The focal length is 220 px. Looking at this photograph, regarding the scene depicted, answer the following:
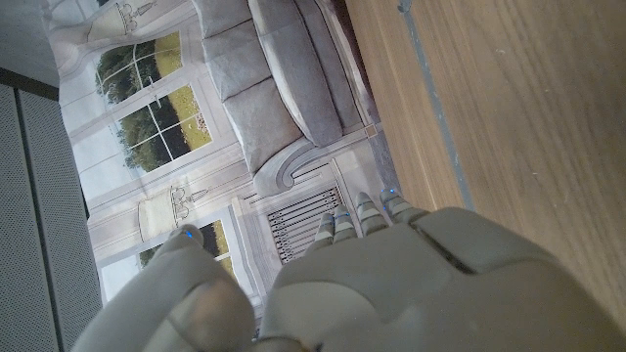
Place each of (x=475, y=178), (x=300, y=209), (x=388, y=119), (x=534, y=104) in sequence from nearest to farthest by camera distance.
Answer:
(x=534, y=104), (x=475, y=178), (x=388, y=119), (x=300, y=209)

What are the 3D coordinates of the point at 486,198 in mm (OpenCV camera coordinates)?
(174, 15, 214)

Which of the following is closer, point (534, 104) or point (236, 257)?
point (534, 104)

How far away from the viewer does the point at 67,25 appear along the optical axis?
0.703m

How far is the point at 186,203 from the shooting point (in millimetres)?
597

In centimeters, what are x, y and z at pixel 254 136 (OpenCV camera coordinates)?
(-14.5, -11.3, 57.9)

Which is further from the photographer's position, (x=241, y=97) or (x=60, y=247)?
(x=60, y=247)

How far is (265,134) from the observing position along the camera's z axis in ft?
1.888

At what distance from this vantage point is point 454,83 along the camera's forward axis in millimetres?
213

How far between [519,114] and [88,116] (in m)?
0.932

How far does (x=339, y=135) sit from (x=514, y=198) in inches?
15.51

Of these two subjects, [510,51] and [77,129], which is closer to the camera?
[510,51]

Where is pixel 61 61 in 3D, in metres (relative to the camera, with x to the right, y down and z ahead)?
(-0.786, -0.354, 0.691)

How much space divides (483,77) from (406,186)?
1.010 ft

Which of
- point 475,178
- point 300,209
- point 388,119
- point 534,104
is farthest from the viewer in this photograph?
point 300,209

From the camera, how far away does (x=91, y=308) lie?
0.601 meters

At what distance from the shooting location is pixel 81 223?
0.632 metres

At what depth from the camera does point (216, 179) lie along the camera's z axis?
0.590 meters

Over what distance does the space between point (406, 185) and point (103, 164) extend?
32.02 inches

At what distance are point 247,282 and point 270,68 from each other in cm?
50.3

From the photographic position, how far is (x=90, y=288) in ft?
1.986

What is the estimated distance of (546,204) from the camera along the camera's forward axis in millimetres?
153

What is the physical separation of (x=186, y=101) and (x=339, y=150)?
0.429 m
